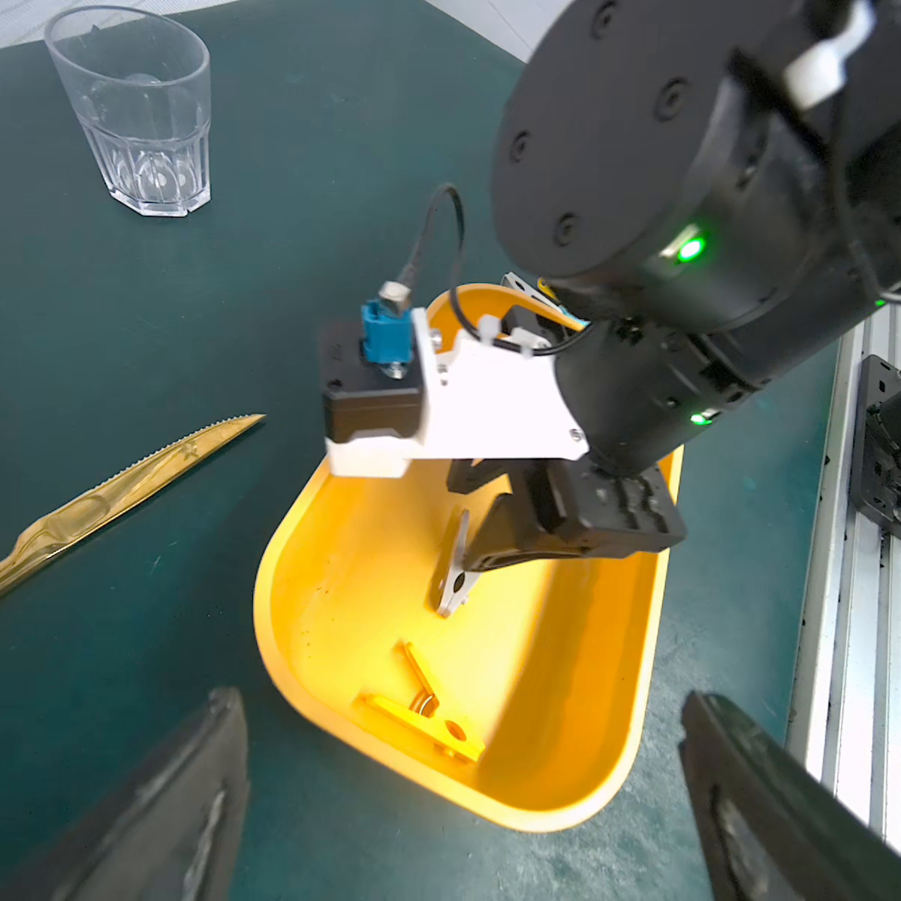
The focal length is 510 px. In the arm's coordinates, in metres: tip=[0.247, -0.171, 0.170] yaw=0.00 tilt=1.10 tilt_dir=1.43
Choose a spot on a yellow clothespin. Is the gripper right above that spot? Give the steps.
Yellow clothespin: at (431, 715)
Spot straight below the gripper: (400, 763)
Gap right in the picture: about 0.022 m
Gap up in the picture: about 0.022 m
Picture right, in the arm's axes = (cos(yaw), sin(yaw)) = (cos(0.00), sin(0.00)) = (1.000, 0.000)
Picture up, in the arm's axes = (-sin(yaw), cos(yaw)) = (0.000, 1.000)
Move = gap right * picture right + gap up * picture up = 0.022 * (1.000, 0.000) + 0.022 * (0.000, 1.000) = (0.022, 0.022) m
Target = tip + move = (0.247, -0.171) + (0.022, 0.022) = (0.269, -0.149) m
Length of the move = sqrt(0.022^2 + 0.022^2) = 0.031 m
Lined up (within 0.02 m)? 0.031 >= 0.02, so no
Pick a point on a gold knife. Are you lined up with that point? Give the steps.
Gold knife: at (10, 574)
Spot straight below the gripper: (400, 763)
Gap right in the picture: about -0.166 m
Gap up in the picture: about 0.066 m
Picture right, in the arm's axes = (cos(yaw), sin(yaw)) = (cos(0.00), sin(0.00)) = (1.000, 0.000)
Picture up, in the arm's axes = (-sin(yaw), cos(yaw)) = (0.000, 1.000)
Move = gap right * picture right + gap up * picture up = -0.166 * (1.000, 0.000) + 0.066 * (0.000, 1.000) = (-0.166, 0.066) m
Target = tip + move = (0.247, -0.171) + (-0.166, 0.066) = (0.081, -0.105) m
Length of the move = sqrt((-0.166)^2 + 0.066^2) = 0.179 m
Lined up (within 0.02 m)? 0.179 >= 0.02, so no
